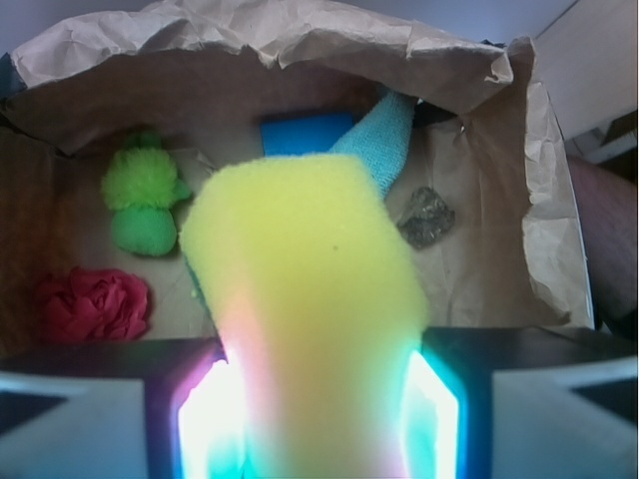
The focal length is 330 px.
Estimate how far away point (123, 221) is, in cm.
19.4
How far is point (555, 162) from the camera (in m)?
0.123
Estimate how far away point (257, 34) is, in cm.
13.8
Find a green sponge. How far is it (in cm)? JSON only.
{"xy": [146, 204], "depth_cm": 19.3}
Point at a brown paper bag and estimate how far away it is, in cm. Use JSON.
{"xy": [480, 269], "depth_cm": 22.6}
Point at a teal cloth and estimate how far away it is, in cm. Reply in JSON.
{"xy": [384, 134], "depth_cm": 20.1}
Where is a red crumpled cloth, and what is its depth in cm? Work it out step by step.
Pixel: (93, 303)
Endpoints: (36, 305), (149, 305)
Span in pixels = 149 - 36 = 113 px
True span ≈ 6.2 cm
Distance from the camera = focal length · true span / span in pixels = 330 · 6.2 / 113 = 18.1 cm
